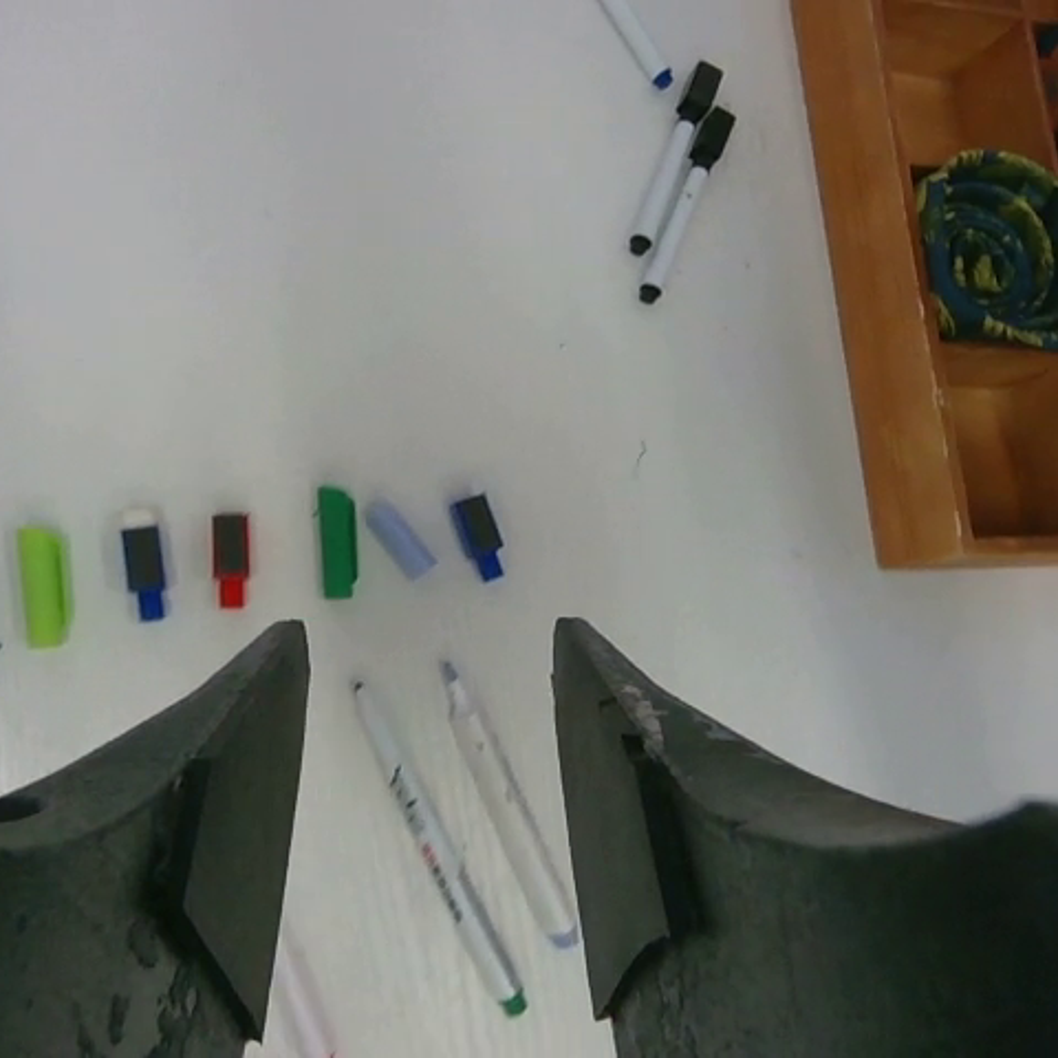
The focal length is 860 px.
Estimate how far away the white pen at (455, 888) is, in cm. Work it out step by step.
True size ≈ 13.2 cm
Edge pixels: (355, 682), (517, 1015)
Apparent size = sqrt((517 - 355)^2 + (1015 - 682)^2) = 370 px
Depth = focal length * true size / apparent size = 860 * 13.2 / 370 = 30.7 cm
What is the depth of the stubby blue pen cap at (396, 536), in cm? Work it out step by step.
True size ≈ 3.3 cm
Edge pixels: (370, 504), (425, 572)
Apparent size = sqrt((425 - 370)^2 + (572 - 504)^2) = 87 px
Depth = focal length * true size / apparent size = 860 * 3.3 / 87 = 32.6 cm
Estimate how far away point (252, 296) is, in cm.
33.6
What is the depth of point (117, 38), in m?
0.343
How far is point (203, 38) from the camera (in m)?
0.352
